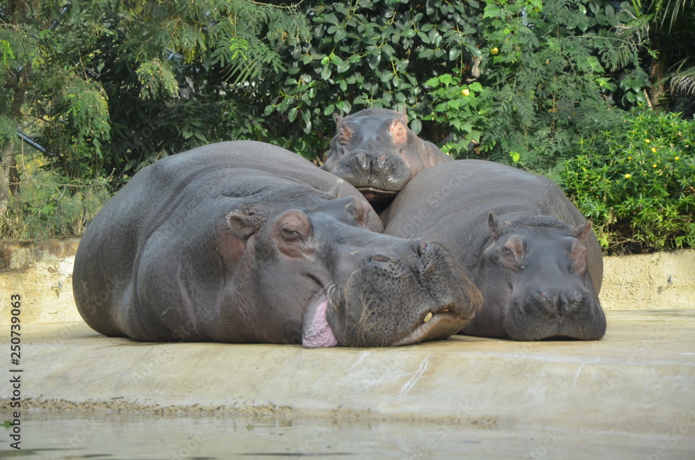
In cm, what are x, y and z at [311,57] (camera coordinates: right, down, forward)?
(-38, -184, 1908)

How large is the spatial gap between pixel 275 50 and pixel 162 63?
1.78 m

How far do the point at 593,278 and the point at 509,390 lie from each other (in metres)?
5.11

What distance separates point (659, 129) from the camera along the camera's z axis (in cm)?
1727

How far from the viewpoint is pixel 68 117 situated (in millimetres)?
18078

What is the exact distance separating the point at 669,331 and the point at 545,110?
10684 millimetres

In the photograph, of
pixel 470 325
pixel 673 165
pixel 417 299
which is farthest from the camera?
pixel 673 165

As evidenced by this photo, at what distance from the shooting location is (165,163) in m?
10.0

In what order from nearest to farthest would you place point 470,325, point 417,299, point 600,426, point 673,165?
point 600,426 < point 417,299 < point 470,325 < point 673,165

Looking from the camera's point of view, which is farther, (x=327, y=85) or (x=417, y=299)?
(x=327, y=85)

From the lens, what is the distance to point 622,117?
18.2 meters

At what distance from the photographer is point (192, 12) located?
1730 centimetres

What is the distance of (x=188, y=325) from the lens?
8641 mm

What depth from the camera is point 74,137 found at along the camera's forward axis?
19.0 metres

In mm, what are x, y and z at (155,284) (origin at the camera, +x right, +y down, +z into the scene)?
(-940, 267, 8750)

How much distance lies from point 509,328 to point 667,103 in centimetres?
1217

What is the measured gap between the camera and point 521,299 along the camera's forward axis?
8.66 metres

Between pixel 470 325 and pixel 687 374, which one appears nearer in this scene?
pixel 687 374

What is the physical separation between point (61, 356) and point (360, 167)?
4.31 meters

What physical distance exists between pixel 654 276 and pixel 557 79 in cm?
316

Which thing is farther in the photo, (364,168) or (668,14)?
(668,14)

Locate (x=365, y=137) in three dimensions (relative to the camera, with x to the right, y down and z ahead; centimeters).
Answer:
(13, -66, 1274)

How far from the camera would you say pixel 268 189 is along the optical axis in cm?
861
